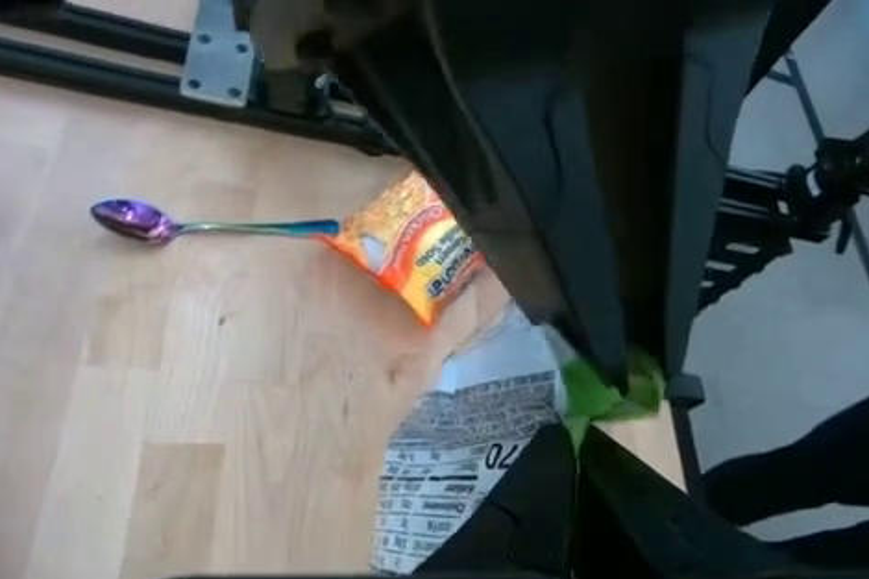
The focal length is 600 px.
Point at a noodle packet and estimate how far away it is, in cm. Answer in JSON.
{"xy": [403, 239], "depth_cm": 48.5}
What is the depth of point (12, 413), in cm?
36.4
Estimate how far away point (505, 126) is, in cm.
7.6
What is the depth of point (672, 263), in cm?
9.7
